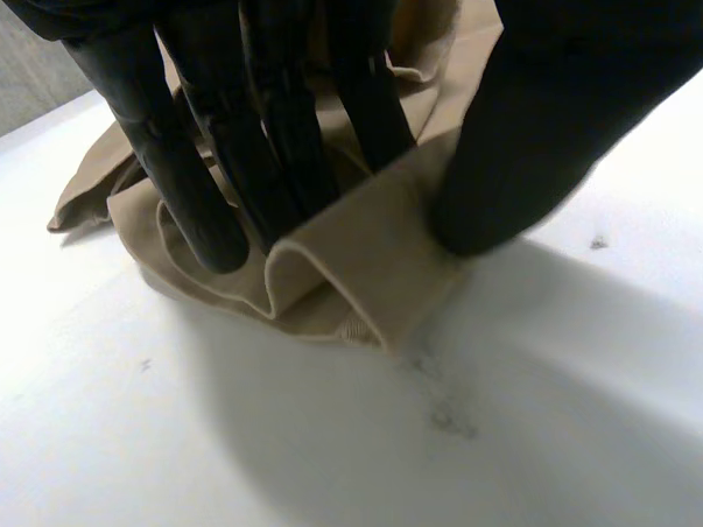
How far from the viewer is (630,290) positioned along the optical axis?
0.178 metres

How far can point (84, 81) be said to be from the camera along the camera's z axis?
598 millimetres

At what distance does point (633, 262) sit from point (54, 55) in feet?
2.213

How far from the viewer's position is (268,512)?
151 millimetres

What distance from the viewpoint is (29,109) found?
56.9cm

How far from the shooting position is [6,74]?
545 mm

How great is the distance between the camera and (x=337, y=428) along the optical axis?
0.552 feet

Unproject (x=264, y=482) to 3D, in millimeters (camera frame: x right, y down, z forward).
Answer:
(-31, 77, 159)

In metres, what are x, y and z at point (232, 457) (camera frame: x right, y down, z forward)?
(-0.045, 0.073, 0.170)

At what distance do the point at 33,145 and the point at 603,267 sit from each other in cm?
55.1

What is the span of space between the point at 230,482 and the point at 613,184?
212 mm

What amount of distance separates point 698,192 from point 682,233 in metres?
0.028

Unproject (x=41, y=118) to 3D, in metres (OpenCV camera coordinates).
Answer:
(-0.388, -0.182, 0.563)

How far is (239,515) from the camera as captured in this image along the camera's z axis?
0.152 metres

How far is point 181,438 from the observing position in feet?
0.595

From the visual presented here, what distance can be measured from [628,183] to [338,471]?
0.601 ft

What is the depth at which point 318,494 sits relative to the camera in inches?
5.96
